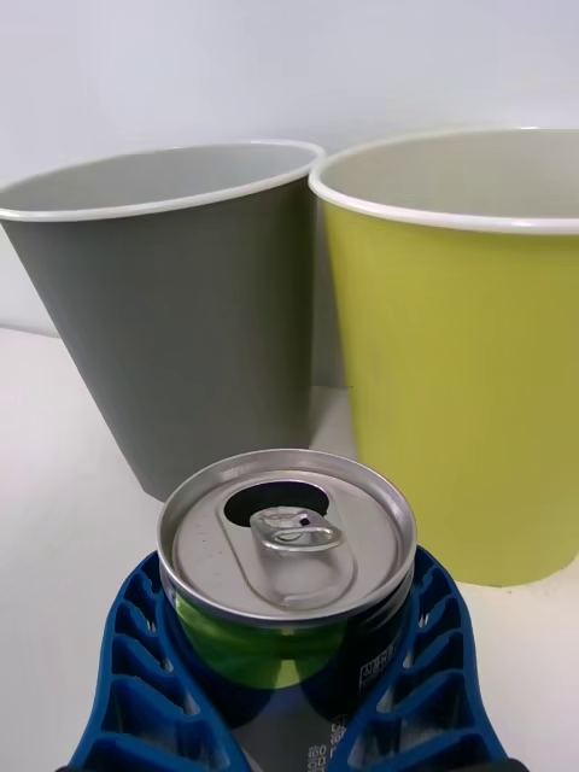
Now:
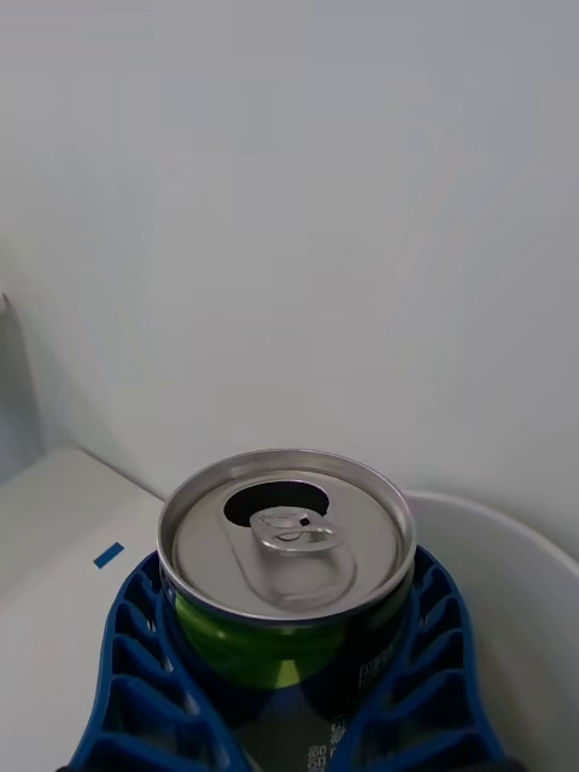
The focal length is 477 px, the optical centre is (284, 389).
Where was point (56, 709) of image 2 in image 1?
out of view
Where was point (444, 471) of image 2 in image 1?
[214, 128]
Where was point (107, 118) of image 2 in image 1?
out of view
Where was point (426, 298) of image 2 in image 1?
out of view
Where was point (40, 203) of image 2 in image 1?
out of view
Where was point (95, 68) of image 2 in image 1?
out of view
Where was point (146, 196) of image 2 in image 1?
out of view
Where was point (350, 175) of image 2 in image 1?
out of view
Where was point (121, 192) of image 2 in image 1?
out of view
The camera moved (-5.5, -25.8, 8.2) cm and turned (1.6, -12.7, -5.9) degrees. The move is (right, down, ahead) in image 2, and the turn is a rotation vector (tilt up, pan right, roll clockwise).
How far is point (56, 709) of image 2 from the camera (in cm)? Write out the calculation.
Match in image 1: out of view, so can't triangulate
Estimated depth ≈ 44.2 cm
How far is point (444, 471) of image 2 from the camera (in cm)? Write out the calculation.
Match in image 1: (214, 128)
Lens distortion: small
With the camera's turn undone = (214, 128) rotated by (-1.6, 12.7, 5.9) degrees = (346, 145)
Parallax in y = 145 - 471 = -326 px
Pixels from centre = 145 - 389 = -244 px
Depth = (focal length * move down - pixels from centre * move ahead) / parallax = (477 * (-25.8) - (-244) * 8.2) / (-326) = (-12306.6 - (-2000.8)) / (-326) = -10305.8 / (-326) = 31.6 cm
